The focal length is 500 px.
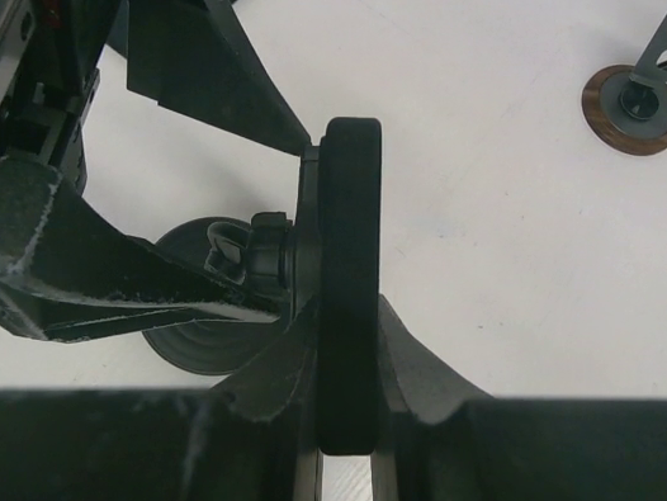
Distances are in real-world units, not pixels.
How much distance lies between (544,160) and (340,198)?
36.3 centimetres

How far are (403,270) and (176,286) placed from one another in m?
0.26

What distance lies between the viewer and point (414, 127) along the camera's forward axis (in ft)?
1.40

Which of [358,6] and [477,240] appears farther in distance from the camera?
[358,6]

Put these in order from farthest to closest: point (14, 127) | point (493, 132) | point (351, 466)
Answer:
point (493, 132) → point (351, 466) → point (14, 127)

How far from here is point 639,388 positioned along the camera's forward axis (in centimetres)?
36.6

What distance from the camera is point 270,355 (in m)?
0.10

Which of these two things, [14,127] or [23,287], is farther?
[14,127]

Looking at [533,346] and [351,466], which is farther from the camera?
[533,346]

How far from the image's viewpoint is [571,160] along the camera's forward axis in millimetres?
424

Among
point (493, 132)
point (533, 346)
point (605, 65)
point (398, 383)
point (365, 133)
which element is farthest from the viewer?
point (605, 65)

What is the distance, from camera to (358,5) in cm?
46.5

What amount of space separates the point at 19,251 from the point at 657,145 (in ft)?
1.61

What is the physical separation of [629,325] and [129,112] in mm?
442

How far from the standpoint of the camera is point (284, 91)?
0.43 m

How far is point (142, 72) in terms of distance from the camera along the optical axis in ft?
0.62

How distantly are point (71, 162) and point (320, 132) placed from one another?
286 millimetres

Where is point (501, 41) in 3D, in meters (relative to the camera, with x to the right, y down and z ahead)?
(0.160, -0.199, 0.461)

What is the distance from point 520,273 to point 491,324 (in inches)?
1.94

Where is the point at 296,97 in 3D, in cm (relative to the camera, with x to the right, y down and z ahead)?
(-3.2, -13.4, 43.0)

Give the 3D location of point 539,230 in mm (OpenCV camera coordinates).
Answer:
(170, -17, 402)

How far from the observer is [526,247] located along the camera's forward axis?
39.7cm

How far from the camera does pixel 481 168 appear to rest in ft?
1.37
